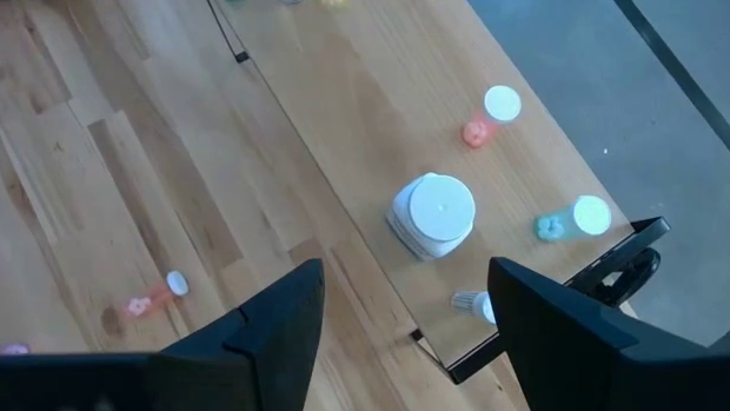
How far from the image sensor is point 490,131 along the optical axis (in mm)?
309

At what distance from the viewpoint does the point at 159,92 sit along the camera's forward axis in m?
0.470

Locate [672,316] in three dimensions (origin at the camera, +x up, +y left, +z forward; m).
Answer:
(-0.394, -1.096, 1.307)

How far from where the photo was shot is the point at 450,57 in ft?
1.110

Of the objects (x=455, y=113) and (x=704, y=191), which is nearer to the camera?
(x=455, y=113)

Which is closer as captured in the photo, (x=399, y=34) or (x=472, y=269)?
(x=472, y=269)

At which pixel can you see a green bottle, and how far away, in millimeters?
(576, 219), 246 millimeters

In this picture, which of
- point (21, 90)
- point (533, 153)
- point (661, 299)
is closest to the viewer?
point (533, 153)

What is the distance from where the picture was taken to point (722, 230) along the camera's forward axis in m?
1.381

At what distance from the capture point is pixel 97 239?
430 mm

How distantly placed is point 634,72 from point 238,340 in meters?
1.888

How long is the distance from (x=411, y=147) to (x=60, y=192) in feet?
1.326

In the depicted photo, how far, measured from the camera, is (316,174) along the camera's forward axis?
46.1cm

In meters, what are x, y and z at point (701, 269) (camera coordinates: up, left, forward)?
(-0.234, -1.235, 1.348)

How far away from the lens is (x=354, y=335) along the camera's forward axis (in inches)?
16.80

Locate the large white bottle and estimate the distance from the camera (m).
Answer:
(433, 216), 0.218 m

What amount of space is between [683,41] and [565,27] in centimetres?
51.2

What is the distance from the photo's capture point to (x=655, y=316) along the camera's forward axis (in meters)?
1.303

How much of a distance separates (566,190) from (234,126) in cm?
37.1

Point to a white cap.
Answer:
[503, 104]
